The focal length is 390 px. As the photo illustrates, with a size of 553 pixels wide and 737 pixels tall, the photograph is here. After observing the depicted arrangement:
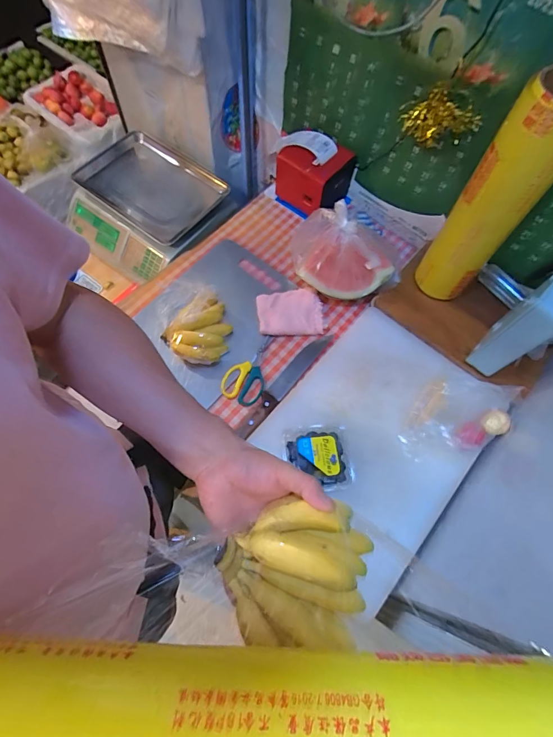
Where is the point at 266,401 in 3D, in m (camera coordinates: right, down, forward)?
(-0.017, 0.059, 0.680)

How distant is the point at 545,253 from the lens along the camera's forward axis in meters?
0.693

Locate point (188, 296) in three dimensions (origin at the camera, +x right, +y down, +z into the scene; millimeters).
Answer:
(-180, -148, 790)

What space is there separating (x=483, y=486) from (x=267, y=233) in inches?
25.73

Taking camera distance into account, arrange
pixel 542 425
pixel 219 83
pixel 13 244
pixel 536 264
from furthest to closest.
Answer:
pixel 219 83 → pixel 536 264 → pixel 542 425 → pixel 13 244

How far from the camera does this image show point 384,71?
64.2cm

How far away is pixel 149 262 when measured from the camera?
955 millimetres

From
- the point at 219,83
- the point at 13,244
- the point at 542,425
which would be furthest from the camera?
the point at 219,83

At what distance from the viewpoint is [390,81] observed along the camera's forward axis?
0.647 metres

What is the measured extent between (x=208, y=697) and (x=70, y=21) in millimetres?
1113

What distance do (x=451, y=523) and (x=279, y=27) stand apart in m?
0.953

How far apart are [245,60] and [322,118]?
0.223m

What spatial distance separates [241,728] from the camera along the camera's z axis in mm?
175

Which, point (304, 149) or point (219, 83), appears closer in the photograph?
point (304, 149)

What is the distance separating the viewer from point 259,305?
76.2 centimetres

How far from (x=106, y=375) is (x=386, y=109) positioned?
66.6 cm

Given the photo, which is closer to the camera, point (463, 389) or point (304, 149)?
point (463, 389)

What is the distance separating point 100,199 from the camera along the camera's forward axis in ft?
3.066

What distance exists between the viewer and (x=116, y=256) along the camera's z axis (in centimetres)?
100.5

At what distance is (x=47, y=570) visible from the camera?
0.274 m

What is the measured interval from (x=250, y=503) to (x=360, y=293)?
49.8 cm

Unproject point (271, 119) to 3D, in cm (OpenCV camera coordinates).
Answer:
(-1.3, -58.5, 91.0)

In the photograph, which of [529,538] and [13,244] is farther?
[529,538]
